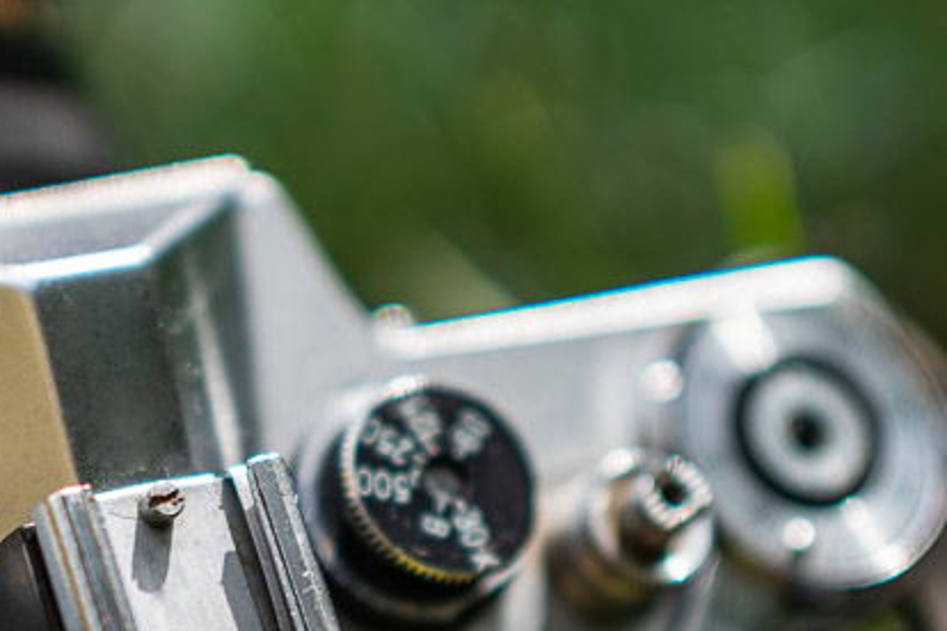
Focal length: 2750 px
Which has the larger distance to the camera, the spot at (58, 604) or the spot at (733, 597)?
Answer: the spot at (733, 597)
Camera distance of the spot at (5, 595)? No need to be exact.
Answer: 8 in
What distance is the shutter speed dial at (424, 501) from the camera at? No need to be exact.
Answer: 9 in
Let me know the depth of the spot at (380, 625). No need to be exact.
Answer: 9 in
